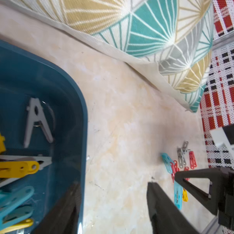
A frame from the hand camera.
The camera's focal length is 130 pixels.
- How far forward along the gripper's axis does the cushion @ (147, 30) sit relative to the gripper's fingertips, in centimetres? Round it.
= 13
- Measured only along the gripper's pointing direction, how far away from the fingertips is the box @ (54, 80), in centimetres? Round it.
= 8
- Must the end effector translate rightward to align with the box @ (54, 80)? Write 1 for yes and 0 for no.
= 0
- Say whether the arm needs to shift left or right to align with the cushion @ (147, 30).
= right
